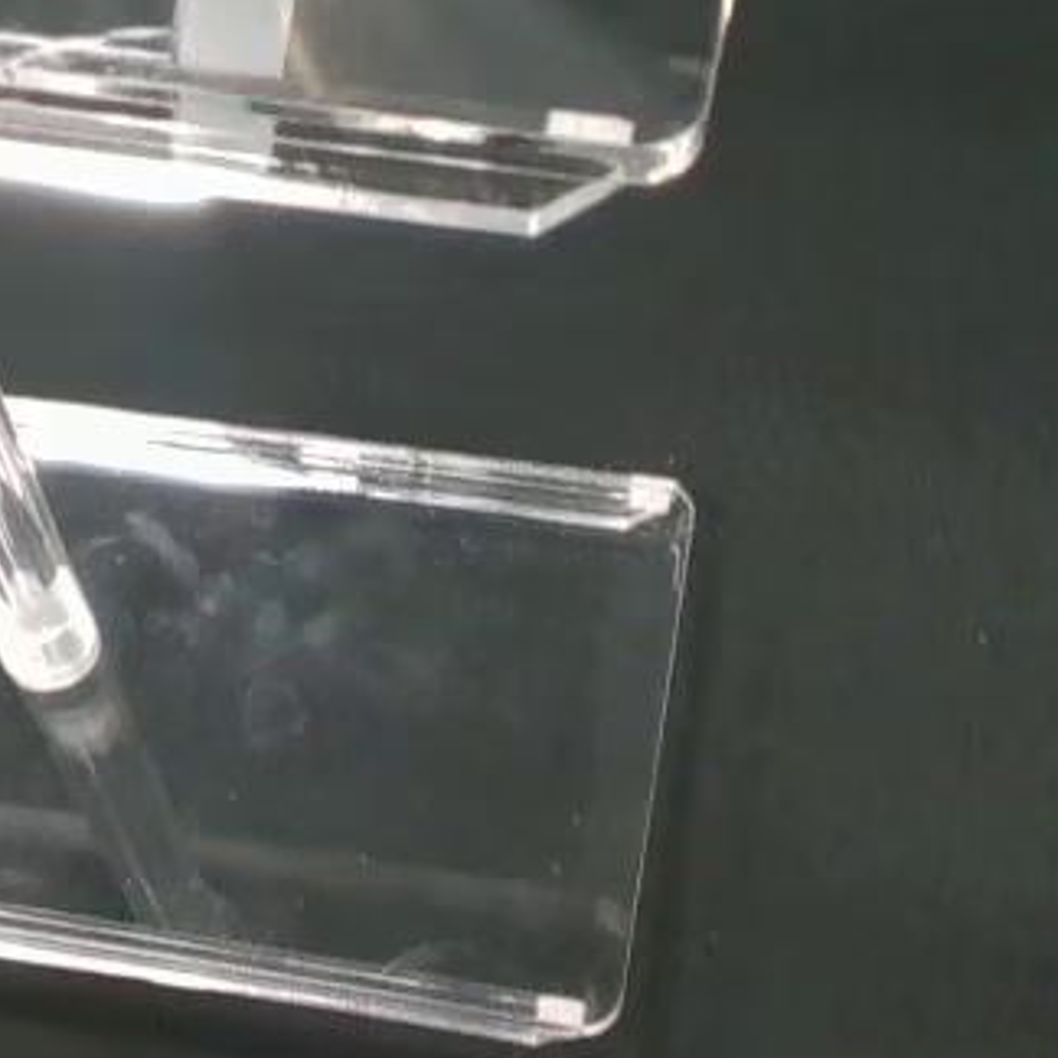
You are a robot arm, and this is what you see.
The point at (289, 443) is 0.0 cm above the table.
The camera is 28.9 cm above the table.
